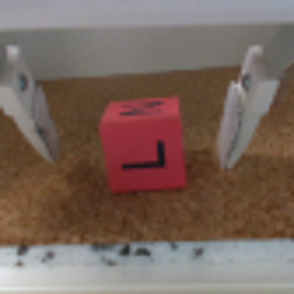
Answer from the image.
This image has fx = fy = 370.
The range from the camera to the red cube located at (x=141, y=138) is 158mm.
